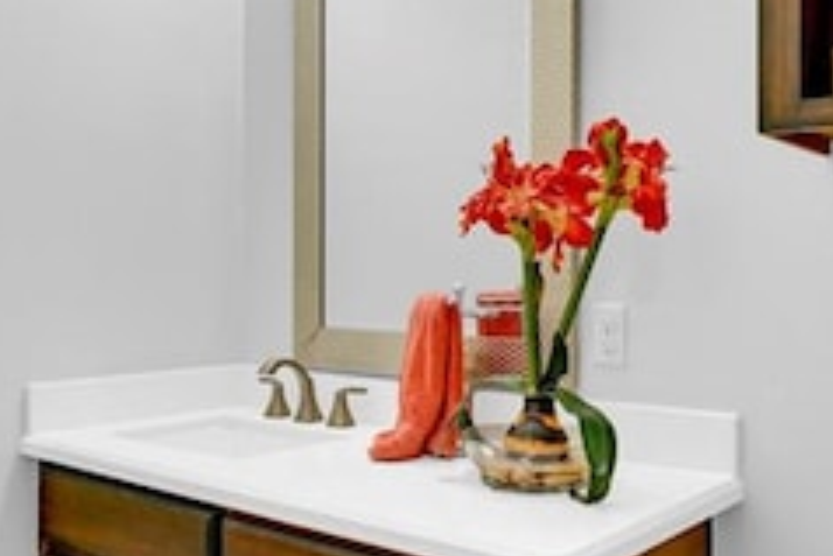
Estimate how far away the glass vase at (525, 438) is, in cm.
152.7
